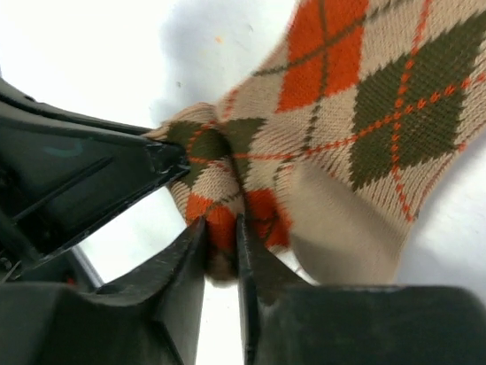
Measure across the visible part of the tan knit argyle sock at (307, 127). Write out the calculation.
Real size ~ 12.3 cm
Edges: (161, 127), (484, 127)
Size in the image = 484 - 161 = 323 px
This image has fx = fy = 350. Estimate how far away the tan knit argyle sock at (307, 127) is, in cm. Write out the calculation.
Depth = focal length * real size / size in the image = 350 * 12.3 / 323 = 13.3 cm
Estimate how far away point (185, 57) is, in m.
0.193
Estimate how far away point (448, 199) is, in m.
0.112
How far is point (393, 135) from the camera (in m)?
0.109
